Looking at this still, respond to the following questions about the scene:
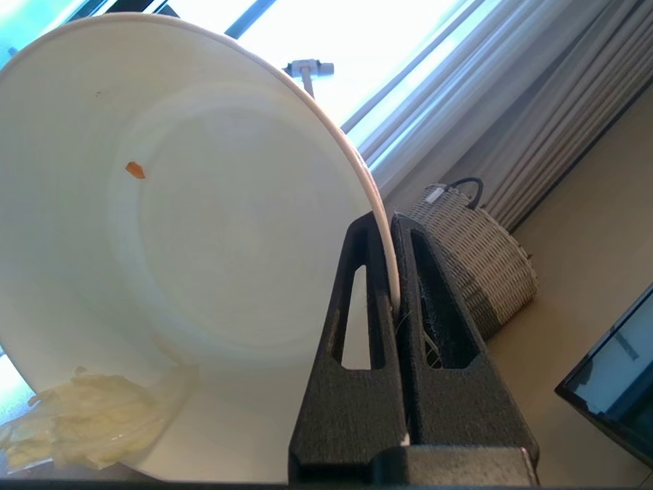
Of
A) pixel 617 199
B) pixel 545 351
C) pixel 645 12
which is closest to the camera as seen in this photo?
pixel 545 351

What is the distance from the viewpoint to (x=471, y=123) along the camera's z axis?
1648mm

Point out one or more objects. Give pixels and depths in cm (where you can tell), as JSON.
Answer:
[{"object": "dish", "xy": [179, 235]}, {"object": "wicker basket", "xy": [475, 257], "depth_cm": 122.3}]

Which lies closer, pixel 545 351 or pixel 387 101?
pixel 545 351

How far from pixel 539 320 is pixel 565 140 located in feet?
2.406

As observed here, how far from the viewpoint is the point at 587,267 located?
49.35 inches

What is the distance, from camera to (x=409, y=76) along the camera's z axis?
164.9cm

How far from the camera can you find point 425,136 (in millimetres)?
1621

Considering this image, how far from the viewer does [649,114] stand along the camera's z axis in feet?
4.999

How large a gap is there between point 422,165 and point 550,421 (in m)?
0.963

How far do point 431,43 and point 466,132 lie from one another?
1.133 ft

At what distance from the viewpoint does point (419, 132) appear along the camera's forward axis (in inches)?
63.97

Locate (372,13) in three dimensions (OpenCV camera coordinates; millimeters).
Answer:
(174, -884, 1721)

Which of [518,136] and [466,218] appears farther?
[518,136]

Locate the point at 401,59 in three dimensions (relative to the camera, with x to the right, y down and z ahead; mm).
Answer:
(277, -692, 1672)

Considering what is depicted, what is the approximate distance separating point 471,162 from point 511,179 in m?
0.167

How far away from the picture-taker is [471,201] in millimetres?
1274

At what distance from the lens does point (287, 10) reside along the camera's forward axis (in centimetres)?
173.2
